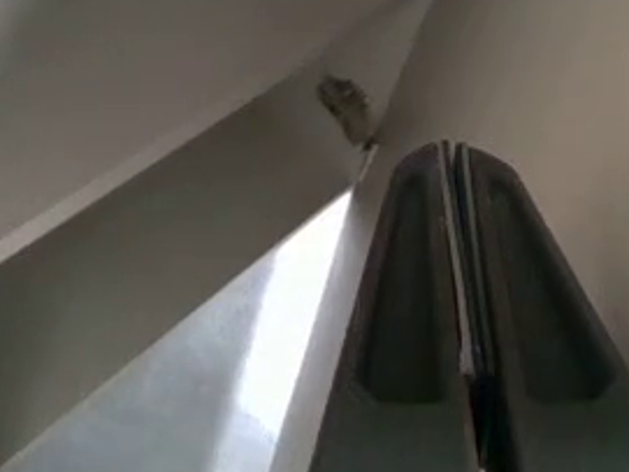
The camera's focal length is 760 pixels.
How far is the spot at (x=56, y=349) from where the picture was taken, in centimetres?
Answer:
55.9 centimetres
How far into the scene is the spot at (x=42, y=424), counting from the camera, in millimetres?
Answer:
539 millimetres
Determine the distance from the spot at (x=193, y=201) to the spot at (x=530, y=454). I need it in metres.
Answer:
0.571 metres
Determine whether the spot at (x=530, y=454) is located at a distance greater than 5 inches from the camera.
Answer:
No
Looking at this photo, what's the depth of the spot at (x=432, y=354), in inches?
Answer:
3.3 inches
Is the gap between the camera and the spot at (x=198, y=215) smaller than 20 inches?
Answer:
No
